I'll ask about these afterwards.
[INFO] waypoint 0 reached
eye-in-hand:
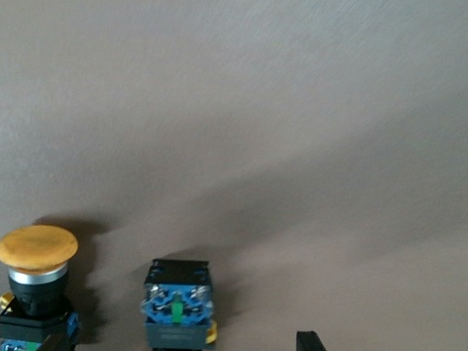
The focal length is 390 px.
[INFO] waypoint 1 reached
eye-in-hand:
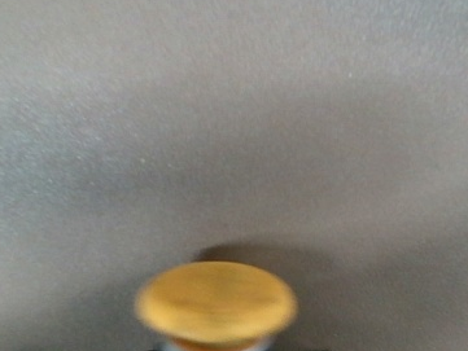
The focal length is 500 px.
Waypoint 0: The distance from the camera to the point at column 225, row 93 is 0.195 meters.
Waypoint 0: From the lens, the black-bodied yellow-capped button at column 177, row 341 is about 0.195 meters away.
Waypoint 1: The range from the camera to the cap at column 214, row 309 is 0.125 meters.
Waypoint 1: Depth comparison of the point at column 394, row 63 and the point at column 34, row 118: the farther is the point at column 34, row 118.
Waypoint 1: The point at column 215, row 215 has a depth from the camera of 0.146 meters.
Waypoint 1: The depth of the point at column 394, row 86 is 0.129 meters.
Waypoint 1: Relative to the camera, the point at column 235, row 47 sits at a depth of 0.134 meters.
